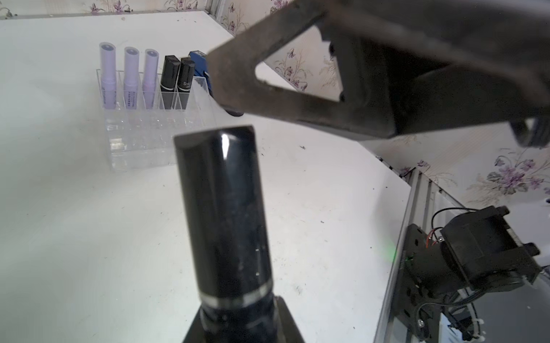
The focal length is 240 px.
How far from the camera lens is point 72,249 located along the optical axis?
0.725ft

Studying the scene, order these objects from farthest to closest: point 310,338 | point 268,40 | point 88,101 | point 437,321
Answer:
point 437,321 > point 88,101 > point 310,338 > point 268,40

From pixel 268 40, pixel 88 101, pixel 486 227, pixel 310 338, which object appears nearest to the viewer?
pixel 268 40

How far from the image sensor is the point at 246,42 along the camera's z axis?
0.075 meters

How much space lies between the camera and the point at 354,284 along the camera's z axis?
37.1 centimetres

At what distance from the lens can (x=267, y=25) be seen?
78 mm

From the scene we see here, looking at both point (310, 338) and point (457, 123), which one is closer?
point (457, 123)

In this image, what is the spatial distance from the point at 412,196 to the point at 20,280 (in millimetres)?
671

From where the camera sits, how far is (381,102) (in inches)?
4.11

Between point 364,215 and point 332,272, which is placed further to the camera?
point 364,215

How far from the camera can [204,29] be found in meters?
0.614

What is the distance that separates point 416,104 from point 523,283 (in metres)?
0.340

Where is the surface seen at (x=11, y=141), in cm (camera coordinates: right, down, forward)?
(-30.6, -3.3, 24.6)

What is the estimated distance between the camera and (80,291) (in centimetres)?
20.8

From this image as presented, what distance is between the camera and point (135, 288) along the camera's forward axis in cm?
23.1

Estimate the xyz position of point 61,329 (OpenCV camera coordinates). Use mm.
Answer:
(-183, 127, 187)

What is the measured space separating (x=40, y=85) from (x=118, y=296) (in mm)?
301

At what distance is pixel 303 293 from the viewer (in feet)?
1.055

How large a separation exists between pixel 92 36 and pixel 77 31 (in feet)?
0.080

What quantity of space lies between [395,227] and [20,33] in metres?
0.718

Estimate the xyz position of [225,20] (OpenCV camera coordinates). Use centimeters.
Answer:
(-16.5, -46.0, 77.0)

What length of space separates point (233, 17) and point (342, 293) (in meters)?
0.765

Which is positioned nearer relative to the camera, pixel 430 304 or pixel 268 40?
pixel 268 40
